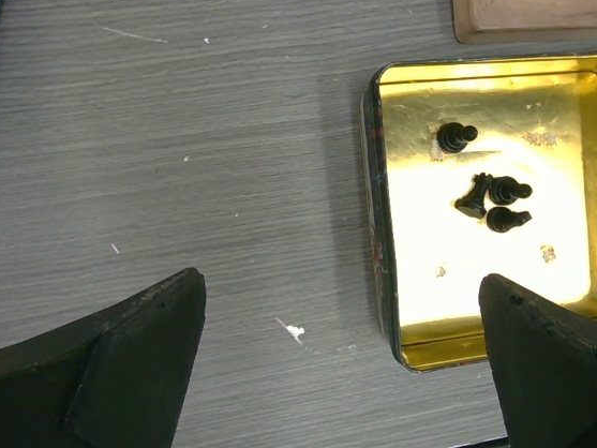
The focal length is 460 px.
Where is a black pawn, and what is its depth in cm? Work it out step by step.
Location: (504, 219)
Endpoints: (487, 220), (530, 220)
Apparent span = 530 - 487 = 43 px
Actual span ≈ 2.8 cm
Depth = focal length * actual span / apparent span = 460 * 2.8 / 43 = 30.0 cm
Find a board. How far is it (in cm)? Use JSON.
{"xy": [517, 4], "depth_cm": 27.7}
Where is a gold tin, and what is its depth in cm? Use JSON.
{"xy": [567, 112], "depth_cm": 30.9}
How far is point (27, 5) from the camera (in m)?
0.265
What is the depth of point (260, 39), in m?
0.284
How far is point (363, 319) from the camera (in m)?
0.302
